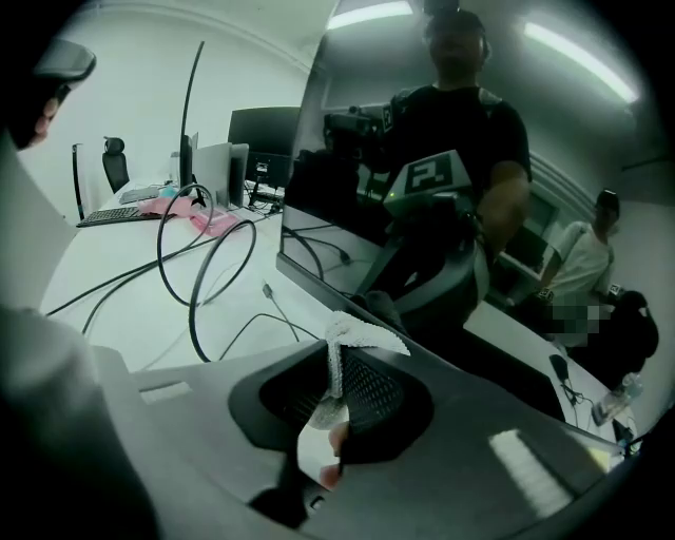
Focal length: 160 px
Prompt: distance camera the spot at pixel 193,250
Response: 28.5cm

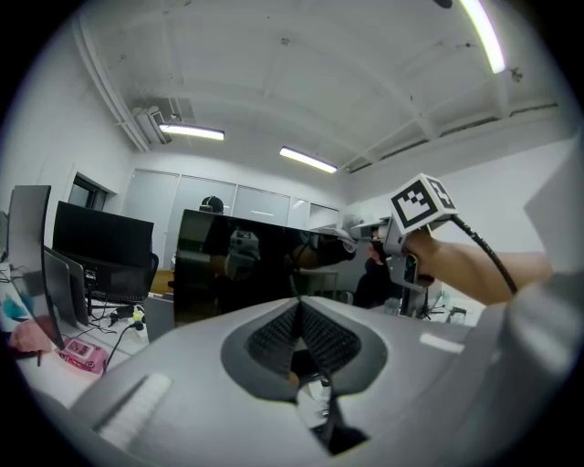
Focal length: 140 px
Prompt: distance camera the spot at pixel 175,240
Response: 206.8cm

